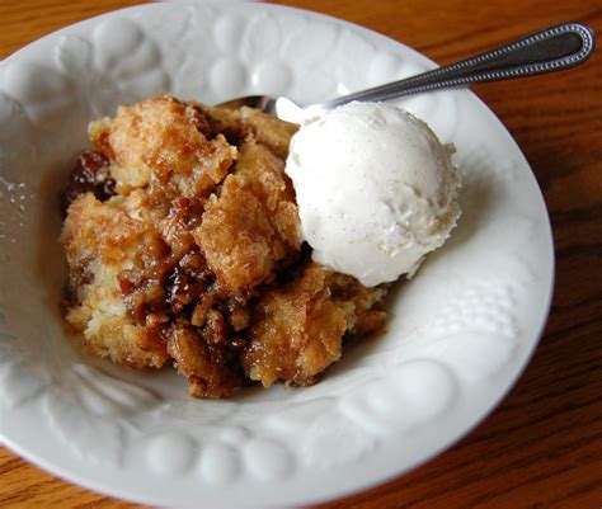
(1) How wide do my fingers need to spread to hold the cobbler dessert?
A: 0.065 metres B: 0.119 metres C: 0.219 metres
Solution: B
(2) Estimate the scoop of vanilla ice cream at <372, 191>'s real width, not how big it looks in the image.
A: 0.108 metres B: 0.181 metres C: 0.064 metres D: 0.305 metres
Solution: C
(3) Can you estimate how far the metal spoon at <456, 74> is from the cobbler dessert at <203, 251>?
A: 0.069 metres B: 0.125 metres
Solution: B
